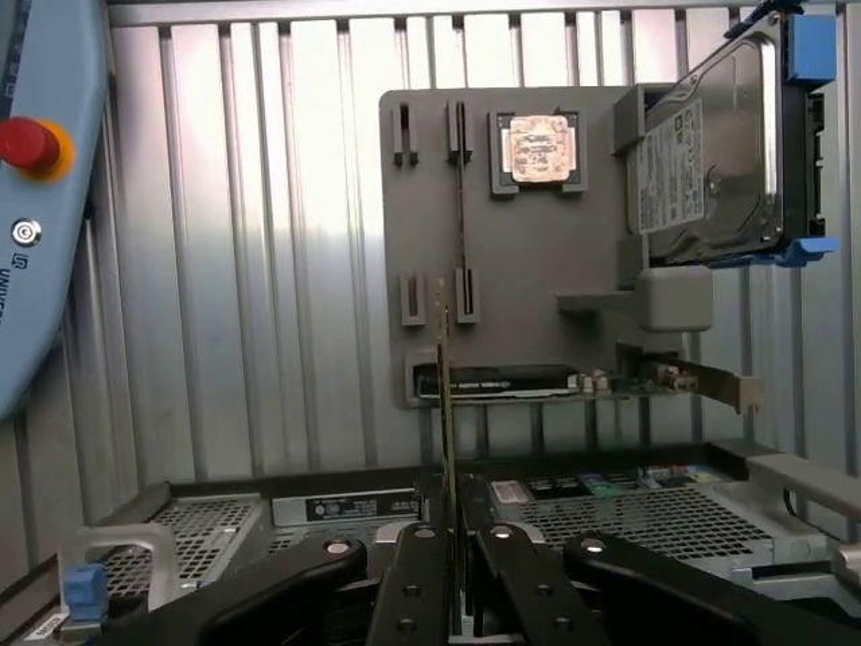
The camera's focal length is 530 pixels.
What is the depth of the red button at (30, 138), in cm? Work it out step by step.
True size ≈ 2.9 cm
Endpoints: (30, 119), (30, 171)
Size in pixels = 171 − 119 = 52 px
Distance = focal length × true size / size in pixels = 530 × 2.9 / 52 = 29.6 cm
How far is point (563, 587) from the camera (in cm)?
8.5
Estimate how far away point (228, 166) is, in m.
0.361
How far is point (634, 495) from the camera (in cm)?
32.1
